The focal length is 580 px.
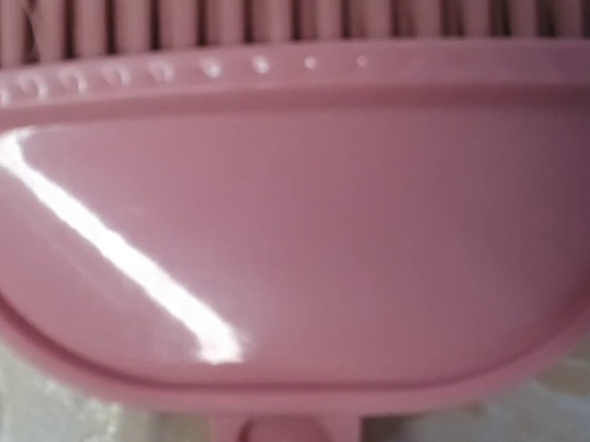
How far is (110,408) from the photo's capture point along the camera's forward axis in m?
0.094

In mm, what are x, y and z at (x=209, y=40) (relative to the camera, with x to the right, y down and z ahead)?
(-12, -25, 79)

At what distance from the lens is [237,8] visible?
0.253 feet

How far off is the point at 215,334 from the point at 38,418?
4.0 cm

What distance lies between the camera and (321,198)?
7.9 cm

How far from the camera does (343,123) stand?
7.8 centimetres

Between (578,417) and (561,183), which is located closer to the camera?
(561,183)

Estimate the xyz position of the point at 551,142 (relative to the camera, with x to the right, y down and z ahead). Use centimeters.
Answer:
(3.5, -1.1, 7.6)

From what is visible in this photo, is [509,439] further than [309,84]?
Yes

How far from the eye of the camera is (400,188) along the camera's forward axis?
3.08 inches

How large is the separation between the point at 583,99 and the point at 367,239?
0.117ft

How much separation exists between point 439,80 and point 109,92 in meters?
0.045

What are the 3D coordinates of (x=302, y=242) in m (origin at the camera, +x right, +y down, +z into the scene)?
(0.001, 0.003, 0.080)

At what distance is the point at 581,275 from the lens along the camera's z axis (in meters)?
0.077

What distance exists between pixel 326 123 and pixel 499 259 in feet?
0.100

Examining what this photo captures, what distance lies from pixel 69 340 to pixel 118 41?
1.79 inches

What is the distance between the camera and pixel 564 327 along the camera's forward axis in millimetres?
77

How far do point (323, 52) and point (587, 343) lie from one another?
0.229 feet

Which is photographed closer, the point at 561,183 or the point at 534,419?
the point at 561,183

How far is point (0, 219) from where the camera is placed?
8.3cm

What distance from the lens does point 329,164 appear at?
0.079m
